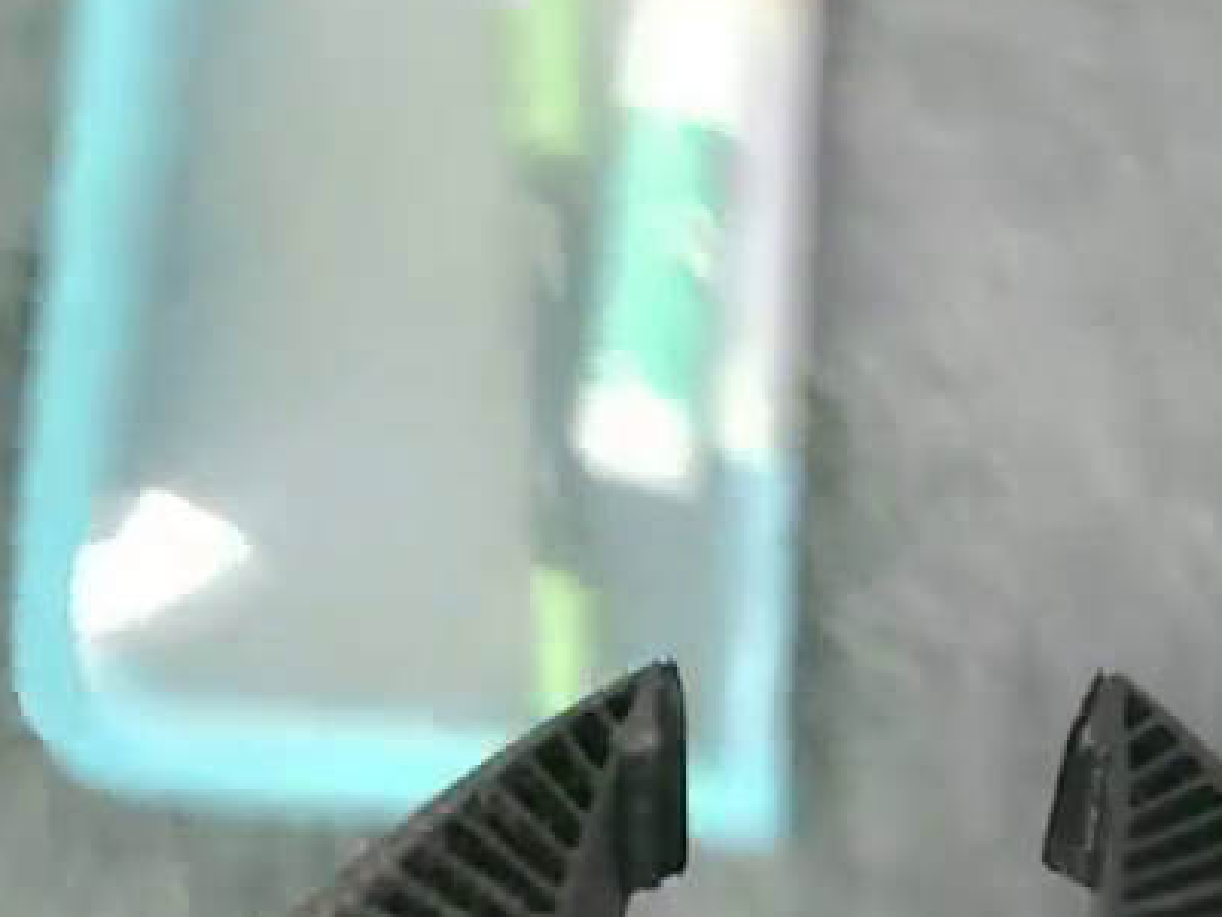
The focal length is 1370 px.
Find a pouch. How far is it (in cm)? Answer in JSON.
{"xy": [348, 379], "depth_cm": 25.0}
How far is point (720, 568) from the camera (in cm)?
25.6
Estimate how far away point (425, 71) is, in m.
0.26
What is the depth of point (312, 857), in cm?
23.7
